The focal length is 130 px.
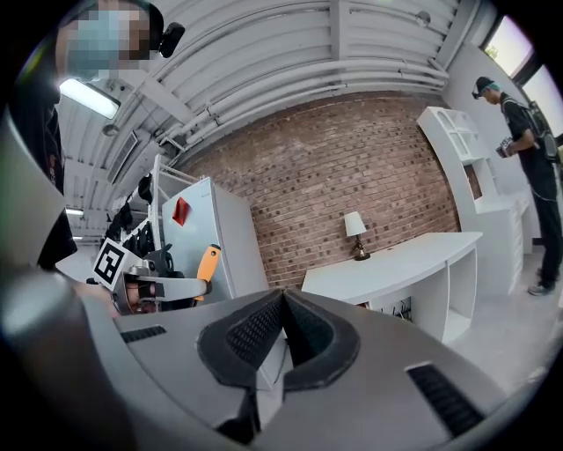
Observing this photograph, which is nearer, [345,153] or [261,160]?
[345,153]

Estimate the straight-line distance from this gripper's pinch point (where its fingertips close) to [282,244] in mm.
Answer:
1164

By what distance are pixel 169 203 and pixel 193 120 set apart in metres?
1.136

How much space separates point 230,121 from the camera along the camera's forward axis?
4.306ft

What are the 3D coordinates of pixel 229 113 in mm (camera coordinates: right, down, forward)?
(-630, -1290, 1231)

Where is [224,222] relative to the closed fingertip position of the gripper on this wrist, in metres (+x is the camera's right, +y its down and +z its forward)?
(-0.371, -0.061, 0.716)

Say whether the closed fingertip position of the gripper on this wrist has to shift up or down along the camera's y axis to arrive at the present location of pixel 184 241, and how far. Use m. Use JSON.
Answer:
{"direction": "down", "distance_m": 0.066}

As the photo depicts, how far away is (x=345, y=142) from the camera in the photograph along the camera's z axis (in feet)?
3.907

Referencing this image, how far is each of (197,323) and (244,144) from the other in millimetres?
1799

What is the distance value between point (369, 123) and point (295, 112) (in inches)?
34.65

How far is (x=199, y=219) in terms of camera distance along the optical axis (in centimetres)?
73.4

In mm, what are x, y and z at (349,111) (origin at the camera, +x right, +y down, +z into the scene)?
(784, -1322, 1198)

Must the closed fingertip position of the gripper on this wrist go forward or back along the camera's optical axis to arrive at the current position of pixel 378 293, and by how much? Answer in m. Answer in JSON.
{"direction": "forward", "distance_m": 0.389}

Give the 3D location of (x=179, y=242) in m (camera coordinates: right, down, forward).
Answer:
(-0.707, 0.129, 0.768)

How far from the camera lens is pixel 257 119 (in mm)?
1464

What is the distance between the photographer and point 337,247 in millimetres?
1145

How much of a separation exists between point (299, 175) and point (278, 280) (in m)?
1.053

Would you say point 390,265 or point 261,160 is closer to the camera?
point 390,265

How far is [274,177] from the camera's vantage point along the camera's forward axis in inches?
52.40

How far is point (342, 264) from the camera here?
1.049 meters

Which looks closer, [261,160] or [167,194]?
[167,194]

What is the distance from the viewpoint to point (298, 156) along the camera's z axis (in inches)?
50.81

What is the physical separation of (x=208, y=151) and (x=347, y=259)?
85.24 inches

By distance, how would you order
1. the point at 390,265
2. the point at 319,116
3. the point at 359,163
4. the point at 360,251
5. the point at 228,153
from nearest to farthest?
1. the point at 390,265
2. the point at 360,251
3. the point at 359,163
4. the point at 319,116
5. the point at 228,153

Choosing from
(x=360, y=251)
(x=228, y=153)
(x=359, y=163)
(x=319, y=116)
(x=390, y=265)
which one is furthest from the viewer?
(x=228, y=153)

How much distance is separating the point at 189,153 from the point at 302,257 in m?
2.221

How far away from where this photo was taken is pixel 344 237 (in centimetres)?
113.7
